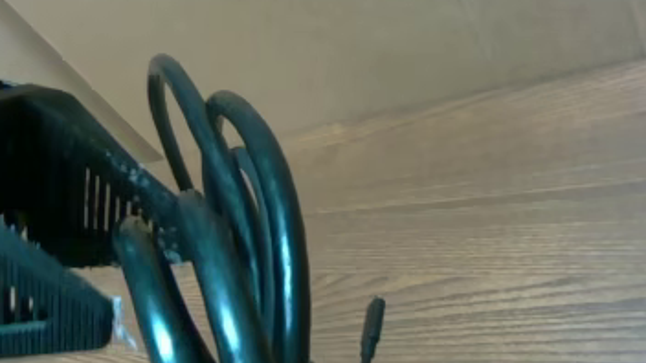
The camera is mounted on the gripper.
the spot at pixel (637, 118) depth estimate	0.566 meters
the spot at pixel (423, 90) or the spot at pixel (619, 264) farther away	The spot at pixel (423, 90)
straight-line distance the spot at pixel (641, 211) to the spot at pixel (637, 118)	0.110 meters
